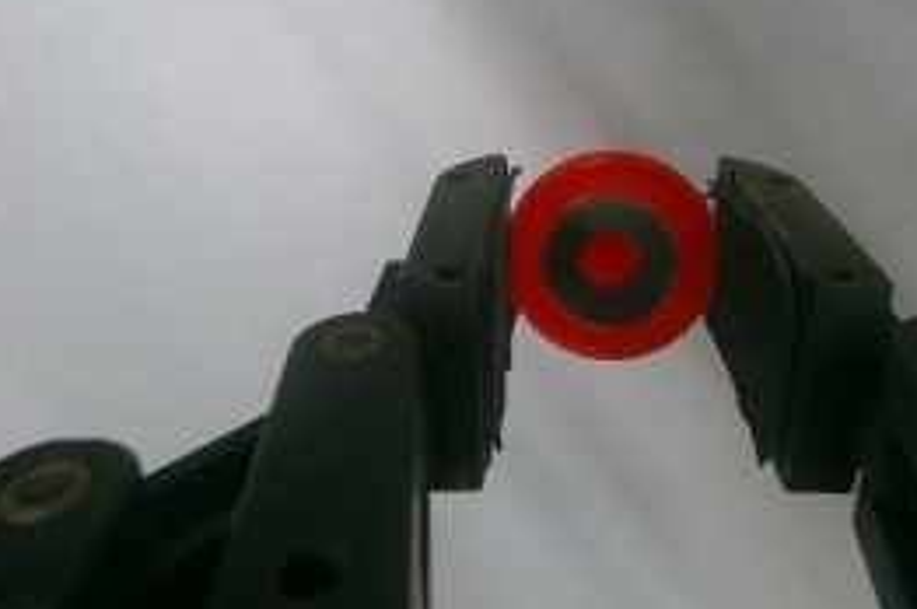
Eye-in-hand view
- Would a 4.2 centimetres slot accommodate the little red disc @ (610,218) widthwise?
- Yes
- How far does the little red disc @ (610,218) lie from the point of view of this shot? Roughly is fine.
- About 9 centimetres
